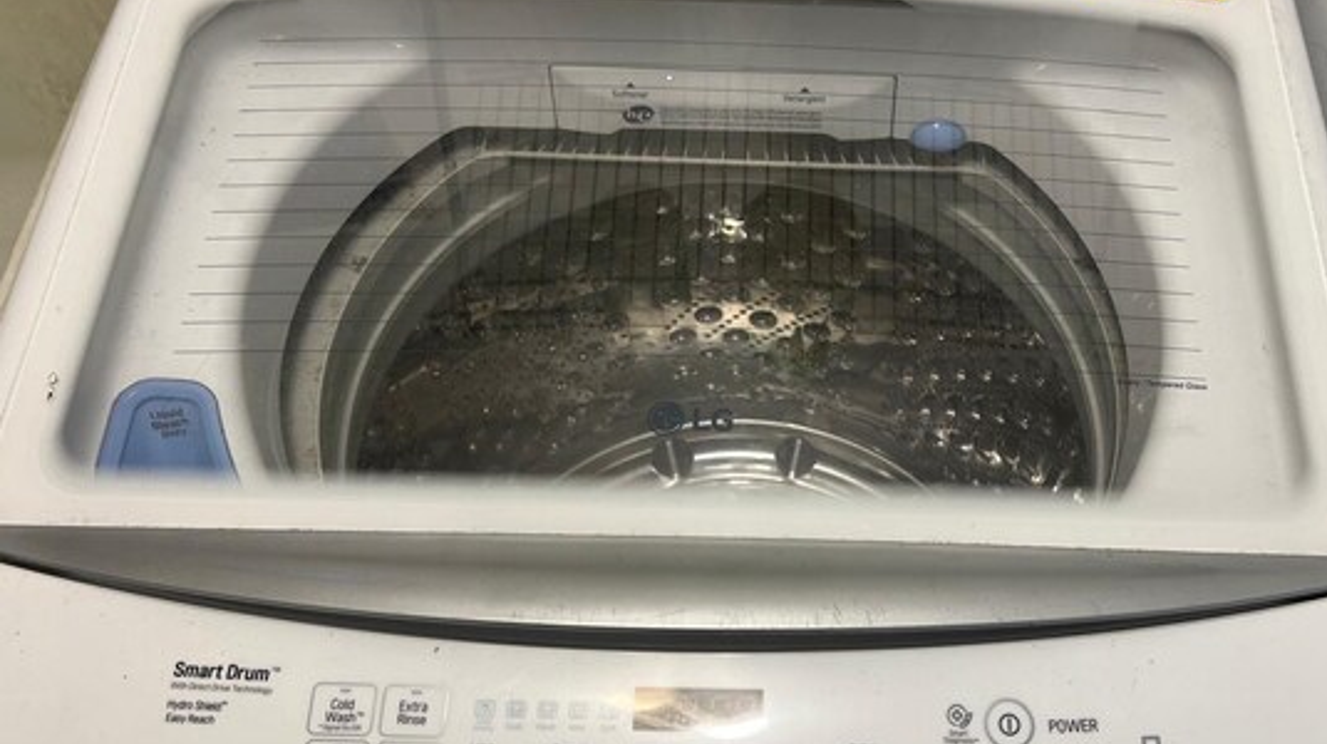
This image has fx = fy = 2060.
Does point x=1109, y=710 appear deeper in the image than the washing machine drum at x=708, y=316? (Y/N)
N
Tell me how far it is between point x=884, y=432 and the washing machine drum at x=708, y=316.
122 millimeters
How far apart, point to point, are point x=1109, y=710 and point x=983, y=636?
70 millimeters
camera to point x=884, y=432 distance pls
1181 millimeters
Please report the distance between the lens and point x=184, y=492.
1006 millimeters
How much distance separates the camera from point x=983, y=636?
993 millimeters
